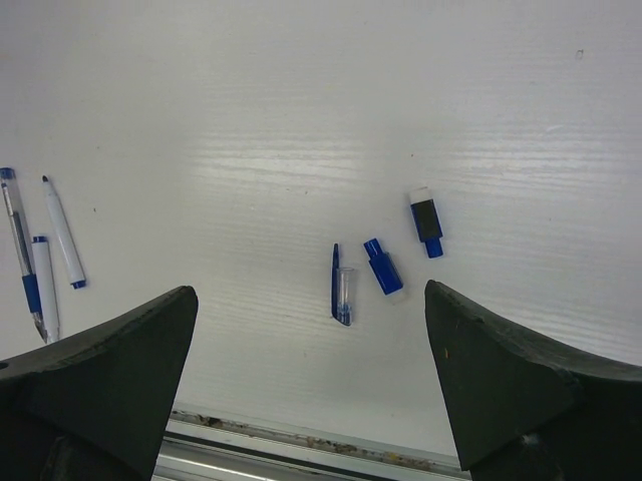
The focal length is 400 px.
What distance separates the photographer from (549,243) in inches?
8.63

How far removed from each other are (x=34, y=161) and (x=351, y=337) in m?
0.272

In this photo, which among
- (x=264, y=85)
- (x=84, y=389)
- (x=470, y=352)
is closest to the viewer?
(x=84, y=389)

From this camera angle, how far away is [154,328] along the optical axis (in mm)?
113

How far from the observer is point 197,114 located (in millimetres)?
264

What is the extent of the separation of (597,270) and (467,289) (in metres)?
0.069

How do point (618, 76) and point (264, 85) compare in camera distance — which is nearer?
point (618, 76)

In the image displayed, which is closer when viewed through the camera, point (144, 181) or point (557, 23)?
point (557, 23)

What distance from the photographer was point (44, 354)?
0.084m

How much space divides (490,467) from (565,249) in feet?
0.541

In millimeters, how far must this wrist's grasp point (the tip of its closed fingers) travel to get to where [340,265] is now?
100

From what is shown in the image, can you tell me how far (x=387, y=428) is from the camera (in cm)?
24.8

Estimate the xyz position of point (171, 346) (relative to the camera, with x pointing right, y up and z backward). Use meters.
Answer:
(-0.048, -0.033, -0.125)

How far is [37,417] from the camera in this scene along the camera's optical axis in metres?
0.067

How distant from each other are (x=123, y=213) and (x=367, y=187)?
0.176m

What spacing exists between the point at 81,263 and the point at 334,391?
20.9cm

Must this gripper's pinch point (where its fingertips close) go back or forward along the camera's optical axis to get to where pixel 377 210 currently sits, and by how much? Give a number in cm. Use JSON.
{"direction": "forward", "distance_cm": 9.1}

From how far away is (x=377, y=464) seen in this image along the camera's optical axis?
0.263m

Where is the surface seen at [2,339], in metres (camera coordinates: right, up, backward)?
(-0.259, -0.078, -0.317)

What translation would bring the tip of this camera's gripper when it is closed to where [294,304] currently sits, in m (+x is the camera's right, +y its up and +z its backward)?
(-0.013, -0.020, -0.108)

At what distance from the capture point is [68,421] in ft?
0.246

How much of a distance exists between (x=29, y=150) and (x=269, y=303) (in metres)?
0.222

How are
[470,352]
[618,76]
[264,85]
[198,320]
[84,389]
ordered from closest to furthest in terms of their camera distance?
[84,389]
[470,352]
[618,76]
[264,85]
[198,320]

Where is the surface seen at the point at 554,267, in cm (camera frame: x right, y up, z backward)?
(12.9, -1.3, -21.9)

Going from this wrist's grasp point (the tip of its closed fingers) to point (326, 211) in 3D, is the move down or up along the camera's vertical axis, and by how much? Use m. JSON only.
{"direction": "up", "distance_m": 0.039}

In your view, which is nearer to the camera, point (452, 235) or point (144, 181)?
point (452, 235)

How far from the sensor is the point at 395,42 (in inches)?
9.11
